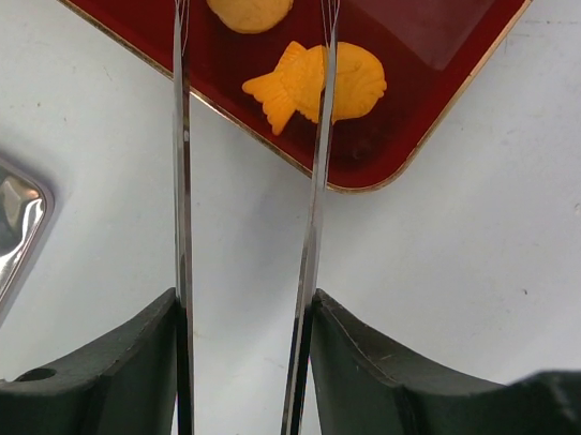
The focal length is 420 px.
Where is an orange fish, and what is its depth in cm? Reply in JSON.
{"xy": [289, 90], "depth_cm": 19.0}
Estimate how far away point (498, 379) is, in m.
0.240
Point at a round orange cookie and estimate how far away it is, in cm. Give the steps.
Position in the image: (249, 11)
Endpoints: (212, 11), (288, 11)
Size in the image = 288 - 212 = 76 px
Real size ≈ 3.4 cm
Depth = focal length · real size / size in the image = 420 · 3.4 / 76 = 18.8 cm
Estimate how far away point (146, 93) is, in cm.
20.6
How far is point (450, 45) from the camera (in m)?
0.199
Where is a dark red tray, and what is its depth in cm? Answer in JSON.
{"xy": [432, 38], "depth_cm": 19.8}
